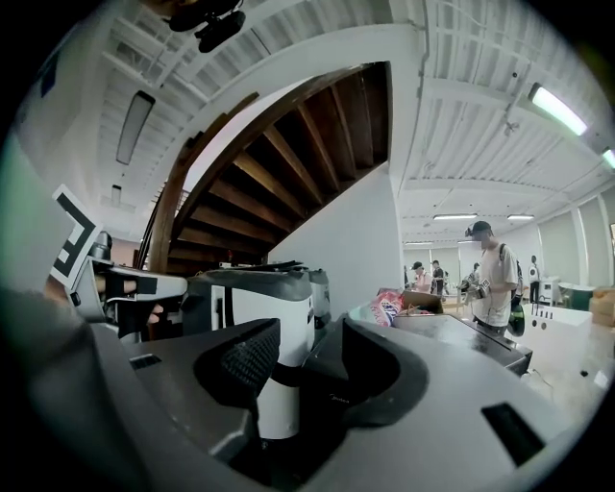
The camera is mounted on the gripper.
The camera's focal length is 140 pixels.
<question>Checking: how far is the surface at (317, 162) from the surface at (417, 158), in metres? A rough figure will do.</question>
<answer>1.6</answer>
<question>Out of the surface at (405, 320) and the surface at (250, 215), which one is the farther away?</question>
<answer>surface at (250, 215)</answer>
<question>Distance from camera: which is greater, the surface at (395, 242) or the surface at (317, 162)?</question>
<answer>surface at (395, 242)</answer>
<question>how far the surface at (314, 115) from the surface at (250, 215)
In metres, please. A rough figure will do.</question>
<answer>1.1</answer>
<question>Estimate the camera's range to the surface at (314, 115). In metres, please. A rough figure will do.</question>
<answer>0.9</answer>
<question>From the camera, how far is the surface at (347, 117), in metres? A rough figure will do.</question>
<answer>1.0</answer>
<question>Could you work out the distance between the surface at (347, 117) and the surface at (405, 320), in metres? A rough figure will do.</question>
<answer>1.6</answer>
